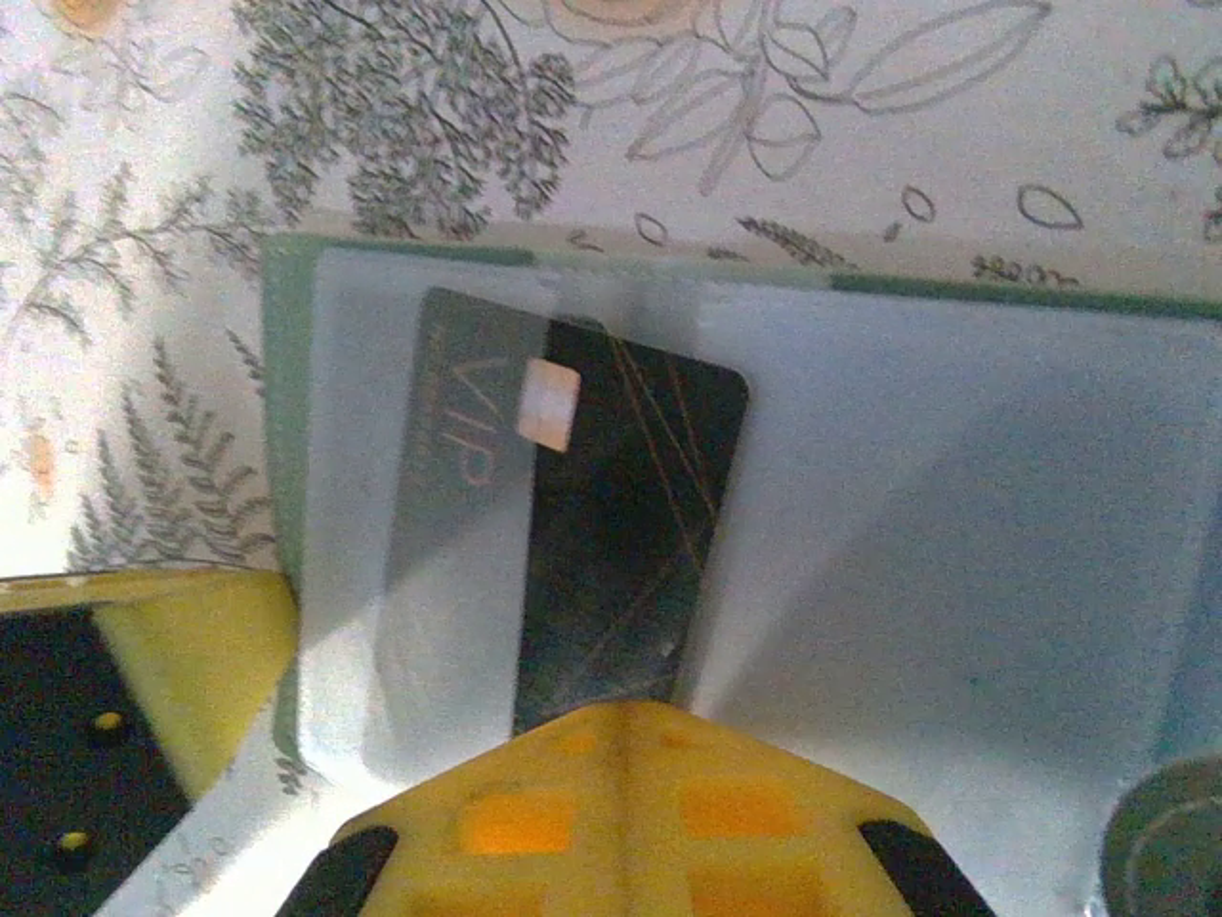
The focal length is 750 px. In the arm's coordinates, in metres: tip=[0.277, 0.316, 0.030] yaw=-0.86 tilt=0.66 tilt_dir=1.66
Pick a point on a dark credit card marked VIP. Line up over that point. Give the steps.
Dark credit card marked VIP: pixel (611, 554)
Spot straight below the gripper: (687, 696)
Gap right in the picture ~ -0.005 m
Gap up in the picture ~ 0.023 m
Picture right, in the arm's axes = (cos(yaw), sin(yaw)) = (cos(-0.86), sin(-0.86)) = (0.652, -0.758)
Picture up, in the arm's axes = (-sin(yaw), cos(yaw)) = (0.758, 0.652)
Move = gap right * picture right + gap up * picture up = -0.005 * (0.652, -0.758) + 0.023 * (0.758, 0.652) = (0.014, 0.019) m
New position = tip + move = (0.277, 0.316) + (0.014, 0.019) = (0.291, 0.335) m
Distance to move = sqrt(0.014**2 + 0.019**2) = 0.024 m
Already lined up (within 0.02 m)? 0.024 >= 0.02, so no
